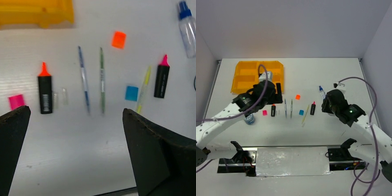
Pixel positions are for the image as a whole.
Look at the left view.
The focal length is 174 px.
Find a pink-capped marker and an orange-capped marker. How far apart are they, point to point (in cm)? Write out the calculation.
Pink-capped marker: at (161, 78), depth ≈ 38.0 cm
Orange-capped marker: at (45, 92), depth ≈ 33.0 cm
Difference in the image plane ≈ 24.8 cm
Depth difference = 38.0 - 33.0 = 5.0 cm
Total distance = sqrt(difference in the image plane^2 + depth difference^2) = sqrt(24.8^2 + 5.0^2) = 25.3 cm
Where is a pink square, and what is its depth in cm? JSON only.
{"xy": [16, 101], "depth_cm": 32.5}
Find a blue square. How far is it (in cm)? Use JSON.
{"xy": [131, 93], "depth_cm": 37.6}
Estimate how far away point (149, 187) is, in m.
0.091
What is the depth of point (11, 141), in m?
0.116
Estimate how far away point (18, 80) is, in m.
0.333
